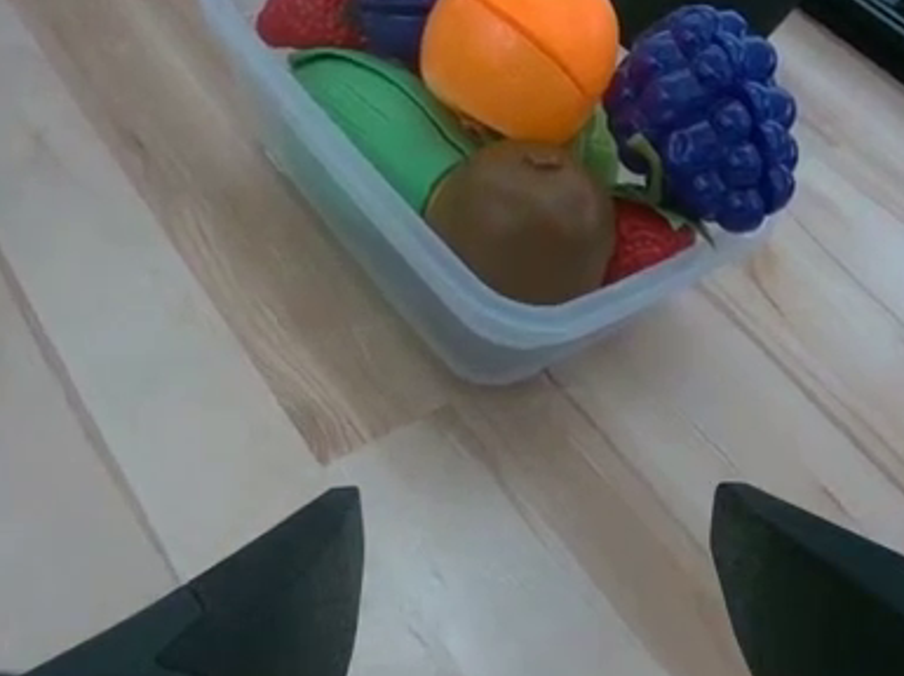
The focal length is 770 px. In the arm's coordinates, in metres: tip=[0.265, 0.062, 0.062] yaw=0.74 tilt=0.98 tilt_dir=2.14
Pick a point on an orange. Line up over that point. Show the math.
Orange: pixel (520, 36)
Where the gripper would land: (421, 665)
Offset right in the picture ≈ 0.003 m
Offset up in the picture ≈ 0.133 m
Picture right, in the arm's axes = (cos(yaw), sin(yaw)) = (cos(0.74), sin(0.74)) = (0.738, 0.674)
Picture up, in the arm's axes = (-sin(yaw), cos(yaw)) = (-0.674, 0.738)
Move = offset right * picture right + offset up * picture up = 0.003 * (0.738, 0.674) + 0.133 * (-0.674, 0.738) = (-0.087, 0.100) m
Goal = tip + move = (0.265, 0.062) + (-0.087, 0.100) = (0.178, 0.162) m
Distance to move = sqrt((-0.087)^2 + 0.100^2) = 0.133 m
Lined up before moving (within 0.02 m)? 0.133 >= 0.02, so no
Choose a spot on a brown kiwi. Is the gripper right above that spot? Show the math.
Brown kiwi: pixel (520, 212)
Where the gripper would land: (421, 665)
Offset right in the picture ≈ 0.008 m
Offset up in the picture ≈ 0.094 m
Picture right, in the arm's axes = (cos(yaw), sin(yaw)) = (cos(0.74), sin(0.74)) = (0.738, 0.674)
Picture up, in the arm's axes = (-sin(yaw), cos(yaw)) = (-0.674, 0.738)
Move = offset right * picture right + offset up * picture up = 0.008 * (0.738, 0.674) + 0.094 * (-0.674, 0.738) = (-0.057, 0.075) m
Goal = tip + move = (0.265, 0.062) + (-0.057, 0.075) = (0.208, 0.137) m
Distance to move = sqrt((-0.057)^2 + 0.075^2) = 0.094 m
Lined up (within 0.02 m)? 0.094 >= 0.02, so no
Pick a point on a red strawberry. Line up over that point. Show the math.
Red strawberry: pixel (306, 22)
Where the gripper would land: (421, 665)
Offset right in the picture ≈ -0.053 m
Offset up in the picture ≈ 0.184 m
Picture right, in the arm's axes = (cos(yaw), sin(yaw)) = (cos(0.74), sin(0.74)) = (0.738, 0.674)
Picture up, in the arm's axes = (-sin(yaw), cos(yaw)) = (-0.674, 0.738)
Move = offset right * picture right + offset up * picture up = -0.053 * (0.738, 0.674) + 0.184 * (-0.674, 0.738) = (-0.163, 0.100) m
Goal = tip + move = (0.265, 0.062) + (-0.163, 0.100) = (0.102, 0.162) m
Distance to move = sqrt((-0.163)^2 + 0.100^2) = 0.191 m
Lined up before moving (within 0.02 m)? 0.191 >= 0.02, so no
